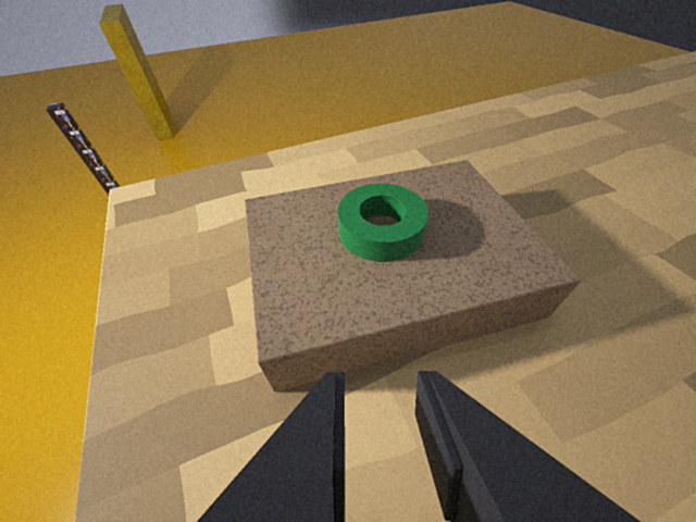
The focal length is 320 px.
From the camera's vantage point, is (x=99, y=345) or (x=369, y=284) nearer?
(x=369, y=284)

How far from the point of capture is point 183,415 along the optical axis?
0.644ft

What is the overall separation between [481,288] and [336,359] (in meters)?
0.098

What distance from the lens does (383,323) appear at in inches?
7.18

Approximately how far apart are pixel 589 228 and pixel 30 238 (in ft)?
7.611

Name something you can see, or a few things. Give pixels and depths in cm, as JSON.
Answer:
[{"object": "box", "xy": [397, 300], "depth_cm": 19.2}]

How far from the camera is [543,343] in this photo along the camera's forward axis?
222 millimetres

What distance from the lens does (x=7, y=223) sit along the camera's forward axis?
1746 mm

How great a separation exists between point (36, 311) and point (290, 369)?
176.1 centimetres

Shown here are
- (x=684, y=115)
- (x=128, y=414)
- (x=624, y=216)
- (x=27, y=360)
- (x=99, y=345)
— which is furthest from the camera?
(x=27, y=360)

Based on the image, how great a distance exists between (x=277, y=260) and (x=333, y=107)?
8.795 ft

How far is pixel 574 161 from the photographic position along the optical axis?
0.365 m

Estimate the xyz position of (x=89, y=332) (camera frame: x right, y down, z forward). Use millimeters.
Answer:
(-1046, 288, 1294)

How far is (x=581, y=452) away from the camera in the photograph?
7.02 inches

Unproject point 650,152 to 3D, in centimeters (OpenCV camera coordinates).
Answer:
(35.3, -12.6, 37.2)

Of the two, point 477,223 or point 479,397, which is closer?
point 479,397

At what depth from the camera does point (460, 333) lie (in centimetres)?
21.1

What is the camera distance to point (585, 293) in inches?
9.75
